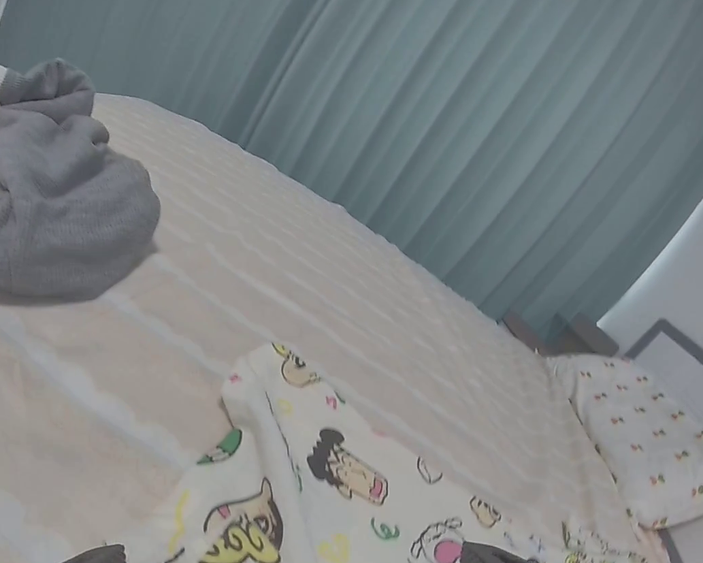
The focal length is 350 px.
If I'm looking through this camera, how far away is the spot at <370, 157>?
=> 138.7 cm
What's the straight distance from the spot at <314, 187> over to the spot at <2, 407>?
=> 139.1 cm
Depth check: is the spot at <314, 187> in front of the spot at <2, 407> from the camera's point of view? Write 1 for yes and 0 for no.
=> 0
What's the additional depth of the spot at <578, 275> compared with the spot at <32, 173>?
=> 130.8 cm
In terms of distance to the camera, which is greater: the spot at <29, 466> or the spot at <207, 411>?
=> the spot at <207, 411>
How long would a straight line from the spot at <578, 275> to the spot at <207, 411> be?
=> 171.1 cm
